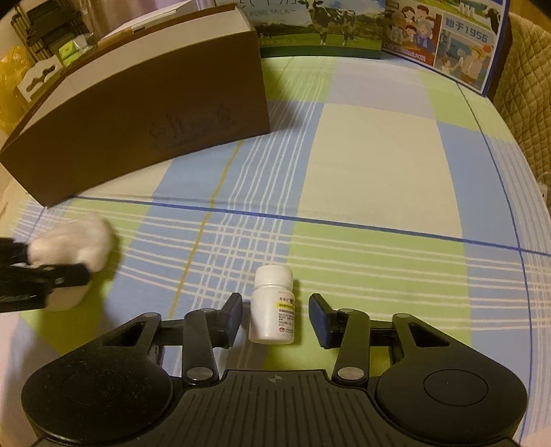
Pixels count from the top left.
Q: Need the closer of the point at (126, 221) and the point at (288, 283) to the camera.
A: The point at (288, 283)
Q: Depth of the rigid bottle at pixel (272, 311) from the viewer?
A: 130 millimetres
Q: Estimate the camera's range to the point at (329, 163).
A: 235 millimetres
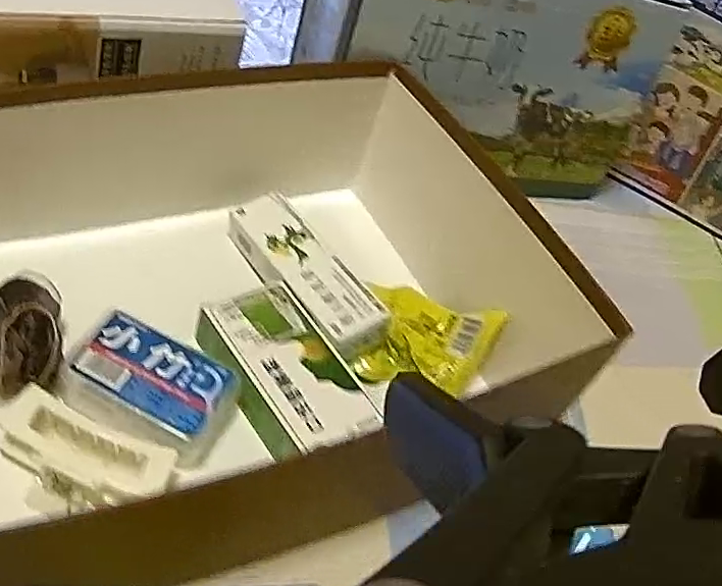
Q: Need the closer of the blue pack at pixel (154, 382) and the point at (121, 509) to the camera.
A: The point at (121, 509)
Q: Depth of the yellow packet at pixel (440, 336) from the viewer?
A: 468 millimetres
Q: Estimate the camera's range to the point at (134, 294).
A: 455 millimetres
